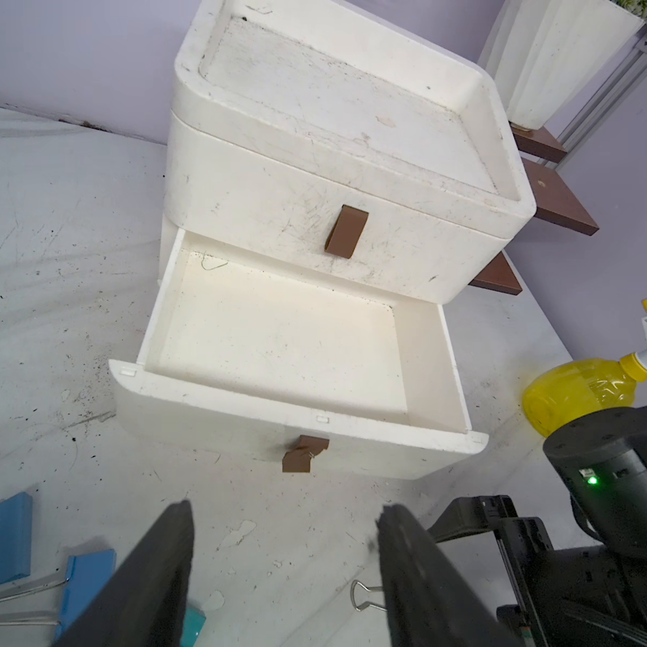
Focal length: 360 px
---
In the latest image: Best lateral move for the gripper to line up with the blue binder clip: left.
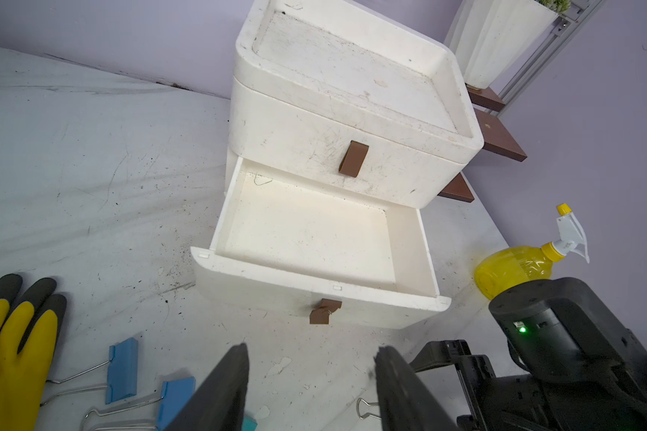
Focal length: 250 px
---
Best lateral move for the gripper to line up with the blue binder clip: left.
